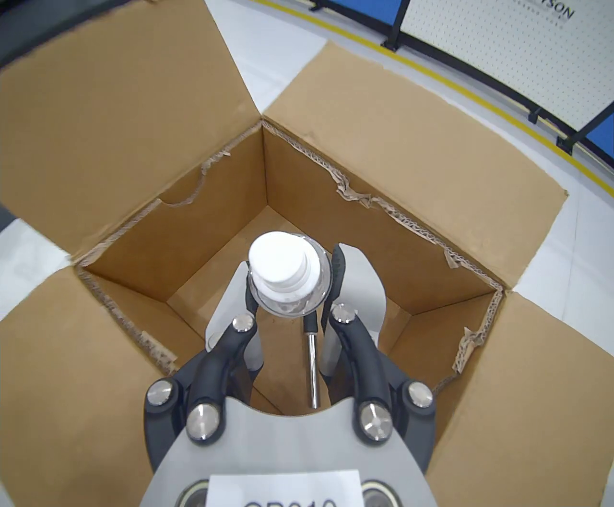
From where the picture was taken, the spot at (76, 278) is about 0.176 m away.
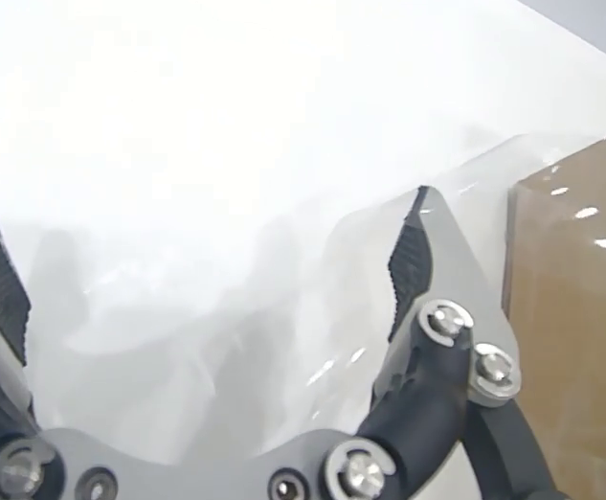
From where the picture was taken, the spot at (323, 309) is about 0.191 m away.
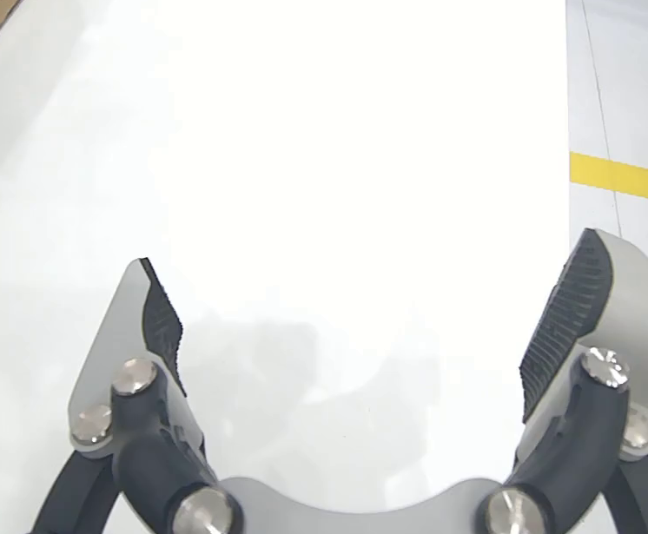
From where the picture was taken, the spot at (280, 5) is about 0.320 m away.
